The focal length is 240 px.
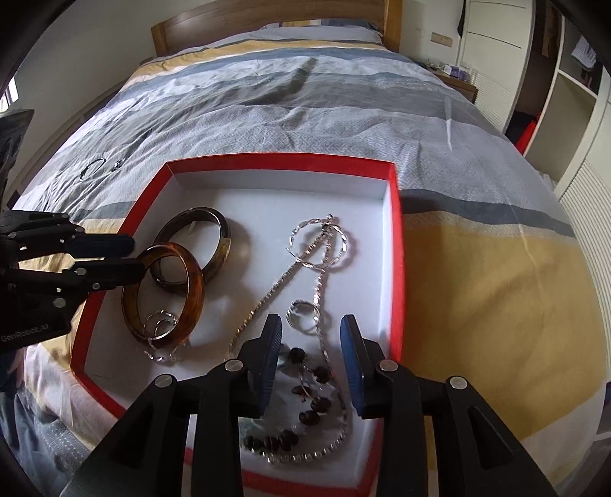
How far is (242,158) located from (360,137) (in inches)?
5.28

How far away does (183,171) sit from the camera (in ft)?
0.618

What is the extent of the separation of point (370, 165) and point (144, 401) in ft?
0.601

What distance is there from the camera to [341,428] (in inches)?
4.15

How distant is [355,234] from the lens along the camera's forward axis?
0.167m

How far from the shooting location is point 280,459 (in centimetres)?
9.5

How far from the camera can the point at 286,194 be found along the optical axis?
0.616ft

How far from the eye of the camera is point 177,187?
0.199 m

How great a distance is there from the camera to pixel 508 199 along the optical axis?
6.81 inches

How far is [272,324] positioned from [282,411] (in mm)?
53

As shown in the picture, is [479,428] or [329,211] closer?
[479,428]

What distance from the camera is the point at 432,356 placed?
0.114m

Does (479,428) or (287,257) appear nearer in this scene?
(479,428)

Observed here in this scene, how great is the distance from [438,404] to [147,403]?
0.097 metres

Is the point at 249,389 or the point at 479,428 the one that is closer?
the point at 479,428

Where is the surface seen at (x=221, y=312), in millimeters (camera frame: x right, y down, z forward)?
(-59, 34, 146)

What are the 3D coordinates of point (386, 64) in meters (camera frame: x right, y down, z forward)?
(0.231, -0.601, 0.505)

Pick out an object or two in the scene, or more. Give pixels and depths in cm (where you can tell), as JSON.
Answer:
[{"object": "dark bangle", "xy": [219, 224]}, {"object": "amber bangle", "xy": [194, 290]}, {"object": "small trinket", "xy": [117, 164]}, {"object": "wooden headboard", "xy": [275, 15]}, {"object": "red box", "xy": [397, 237], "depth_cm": 12.4}, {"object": "thin ring bracelet", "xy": [91, 166]}]
